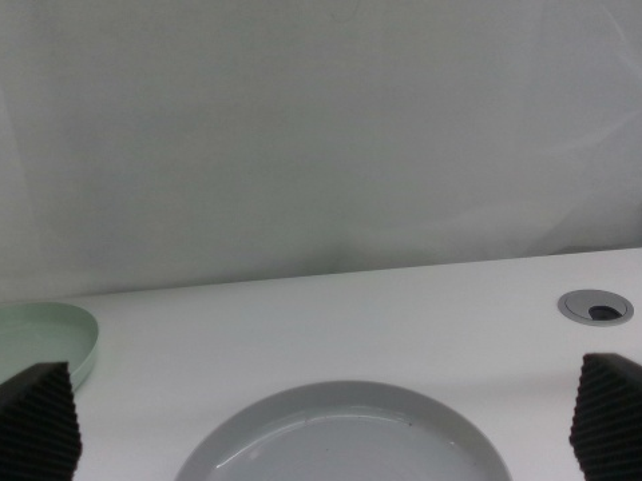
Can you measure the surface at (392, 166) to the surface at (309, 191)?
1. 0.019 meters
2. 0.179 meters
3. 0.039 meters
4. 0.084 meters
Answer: 4. 0.084 meters
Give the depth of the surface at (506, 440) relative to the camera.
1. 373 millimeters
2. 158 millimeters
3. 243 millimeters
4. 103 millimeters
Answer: 1. 373 millimeters
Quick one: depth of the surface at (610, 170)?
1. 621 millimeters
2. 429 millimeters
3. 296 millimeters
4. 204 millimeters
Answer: 1. 621 millimeters
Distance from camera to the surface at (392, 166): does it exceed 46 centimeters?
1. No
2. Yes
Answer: 2. Yes
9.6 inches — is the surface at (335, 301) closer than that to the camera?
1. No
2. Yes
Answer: 1. No
